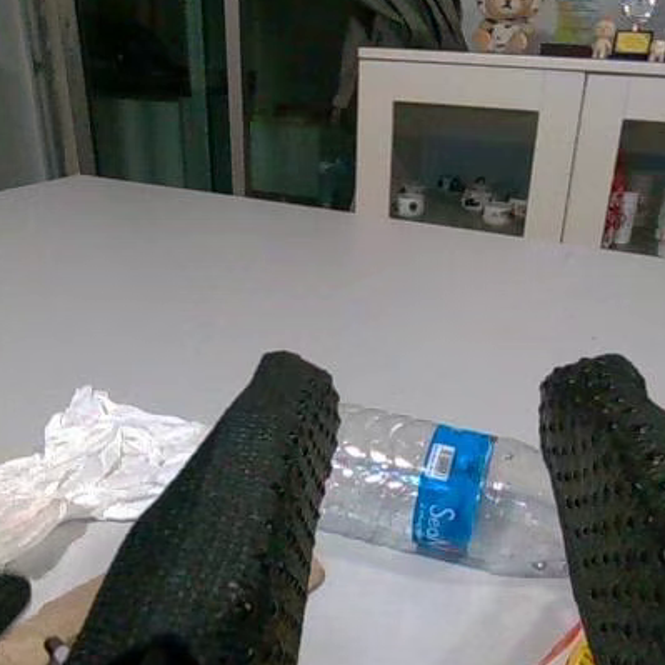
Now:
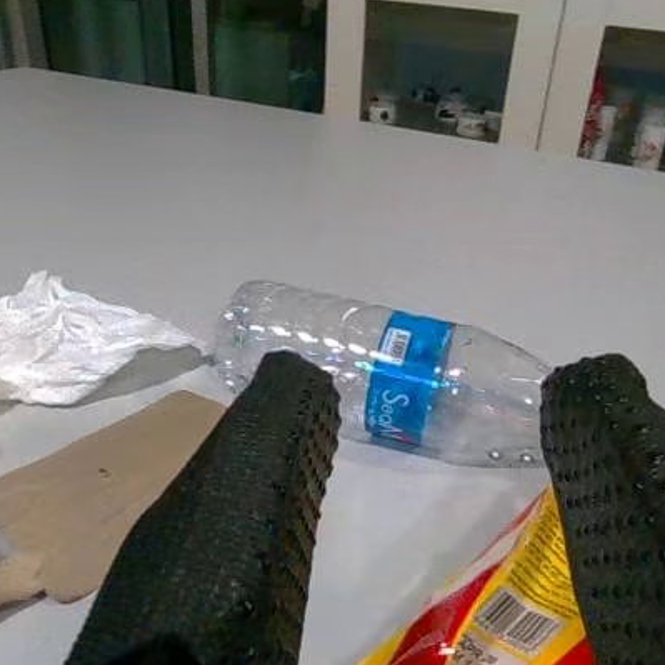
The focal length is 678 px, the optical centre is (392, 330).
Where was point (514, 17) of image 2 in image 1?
[534, 114]
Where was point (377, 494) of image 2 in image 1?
[426, 608]
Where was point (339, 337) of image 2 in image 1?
[385, 450]
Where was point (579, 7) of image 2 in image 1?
[596, 103]
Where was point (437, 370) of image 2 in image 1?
[481, 484]
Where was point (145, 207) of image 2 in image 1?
[193, 313]
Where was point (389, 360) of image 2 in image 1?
[434, 475]
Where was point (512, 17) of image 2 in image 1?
[533, 114]
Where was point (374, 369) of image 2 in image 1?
[420, 483]
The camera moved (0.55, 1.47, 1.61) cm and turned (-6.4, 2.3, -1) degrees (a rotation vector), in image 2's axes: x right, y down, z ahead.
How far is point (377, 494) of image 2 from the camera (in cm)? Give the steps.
Same point in image 1: (426, 608)
Lens distortion: small
Corrected for the turn = (426, 608) rotated by (6.4, -2.3, 1) degrees = (394, 523)
Disparity in y = 523 − 494 = 29 px
Pixels from centre = 523 − 330 = 193 px
Depth = (focal length × move down − pixels from centre × move ahead) / disparity = (678 × 1.47 − 193 × 1.61) / 29 = (996.66 − 310.73) / 29 = 685.93 / 29 = 23.7 cm
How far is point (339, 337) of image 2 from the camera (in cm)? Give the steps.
Same point in image 1: (385, 450)
Lens distortion: small
Corrected for the turn = (385, 450) rotated by (6.4, -2.3, 1) degrees = (357, 373)
Disparity in y = 373 − 337 = 36 px
Pixels from centre = 373 − 330 = 43 px
Depth = (focal length × move down − pixels from centre × move ahead) / disparity = (678 × 1.47 − 43 × 1.61) / 36 = (996.66 − 69.23) / 36 = 927.43 / 36 = 25.8 cm
